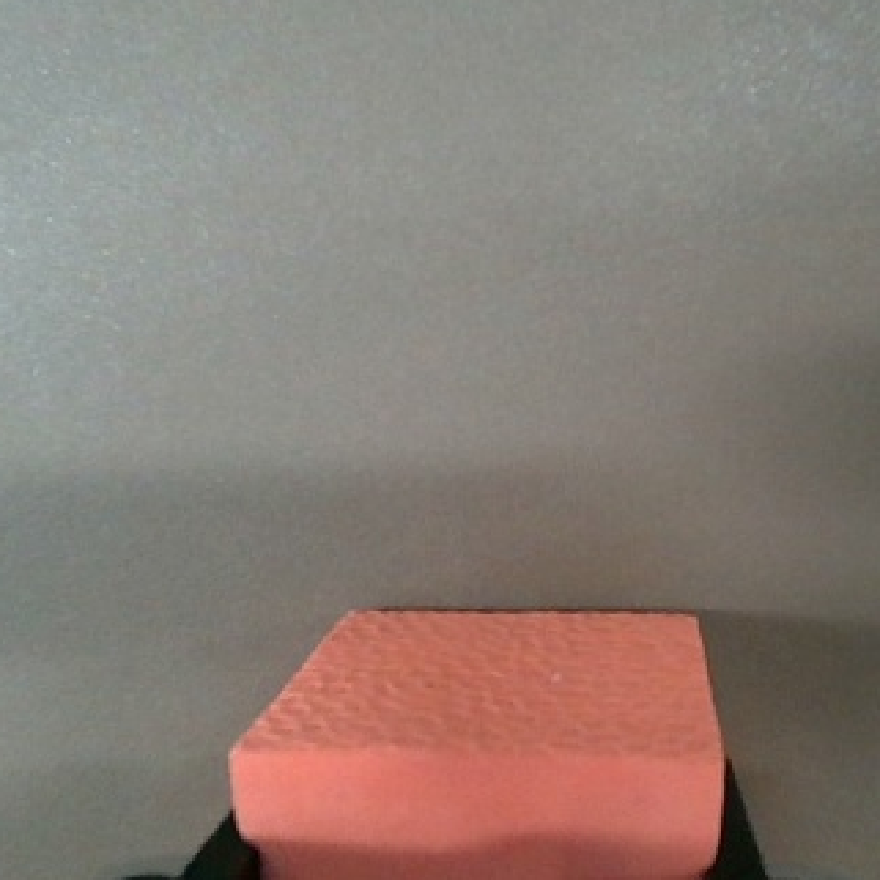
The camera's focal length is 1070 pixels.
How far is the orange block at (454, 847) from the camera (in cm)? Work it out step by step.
True size: about 5.6 cm
Endpoints: (261, 847), (714, 847)
Apparent size = 714 - 261 = 453 px
Distance from the camera = focal length * true size / apparent size = 1070 * 5.6 / 453 = 13.2 cm
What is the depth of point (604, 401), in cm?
17.5
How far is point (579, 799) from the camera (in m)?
0.129
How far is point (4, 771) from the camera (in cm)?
18.7
